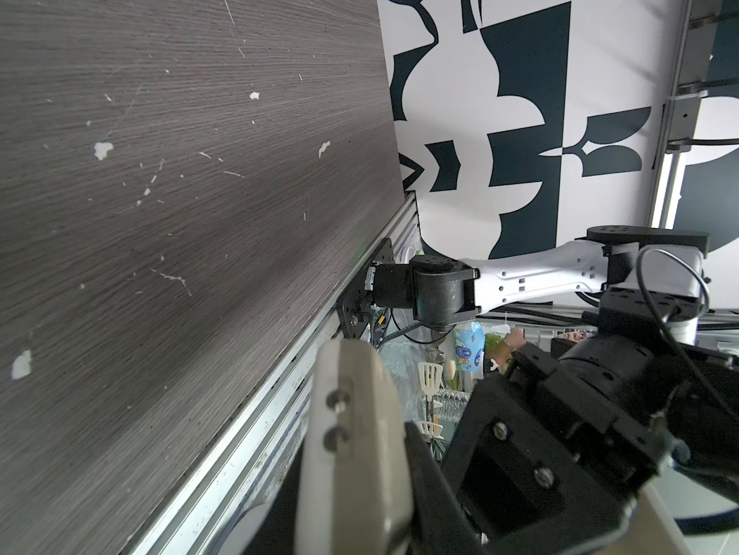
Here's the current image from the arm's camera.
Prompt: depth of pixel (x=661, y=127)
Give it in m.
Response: I'd say 0.511 m.

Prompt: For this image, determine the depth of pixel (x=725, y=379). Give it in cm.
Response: Roughly 17.5 cm.

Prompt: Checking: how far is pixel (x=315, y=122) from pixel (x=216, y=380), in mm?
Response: Around 268 mm, point to point.

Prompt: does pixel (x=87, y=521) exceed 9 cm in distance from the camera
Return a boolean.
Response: True

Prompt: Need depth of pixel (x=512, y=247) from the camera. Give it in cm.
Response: About 69.3 cm from the camera.

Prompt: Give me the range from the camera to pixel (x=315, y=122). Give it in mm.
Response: Pixel (x=315, y=122) sits about 345 mm away.

